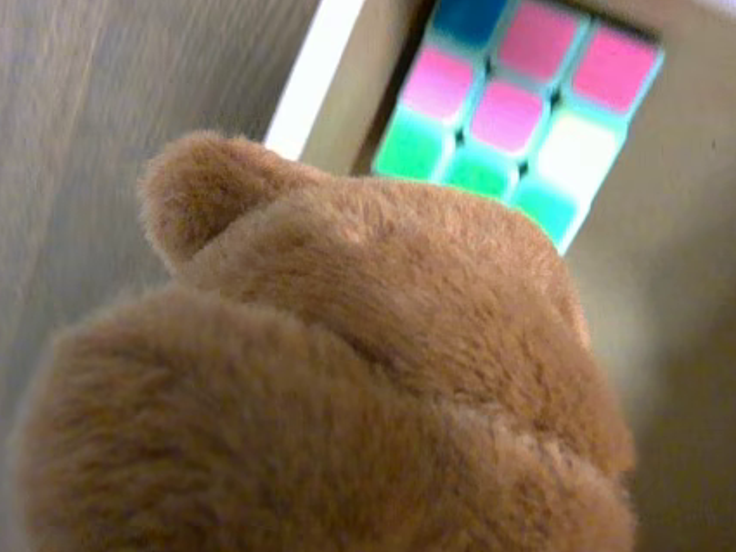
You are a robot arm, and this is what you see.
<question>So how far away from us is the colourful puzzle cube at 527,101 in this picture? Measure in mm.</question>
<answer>181</answer>
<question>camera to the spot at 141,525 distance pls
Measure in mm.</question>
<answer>55</answer>
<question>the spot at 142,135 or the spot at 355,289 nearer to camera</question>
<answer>spot at 355,289</answer>
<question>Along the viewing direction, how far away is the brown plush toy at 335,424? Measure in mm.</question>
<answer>61</answer>
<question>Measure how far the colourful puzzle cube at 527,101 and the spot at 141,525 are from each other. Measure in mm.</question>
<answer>168</answer>
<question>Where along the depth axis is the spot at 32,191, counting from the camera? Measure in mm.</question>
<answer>270</answer>
